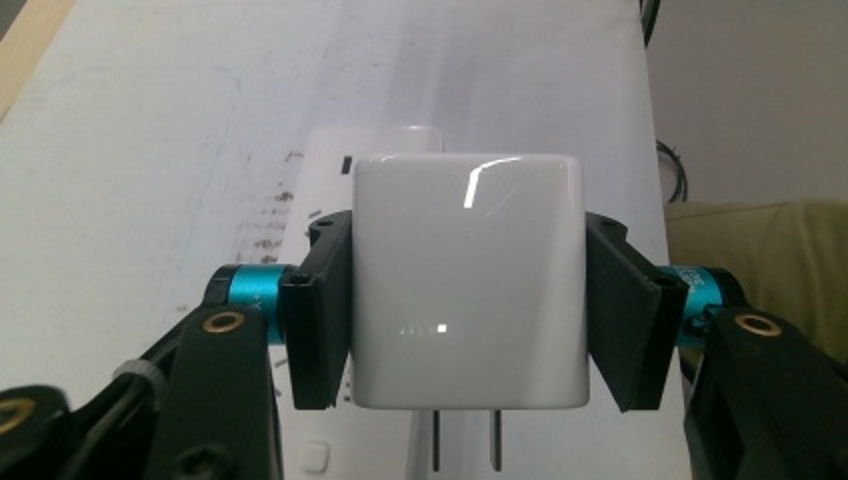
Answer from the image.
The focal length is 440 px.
Judged by distance to the camera, the white charger block seen at 469,229 versus the white power strip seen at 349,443 is closer.
Vertical direction in the photo, the white power strip to the white charger block seen at 469,229: up.
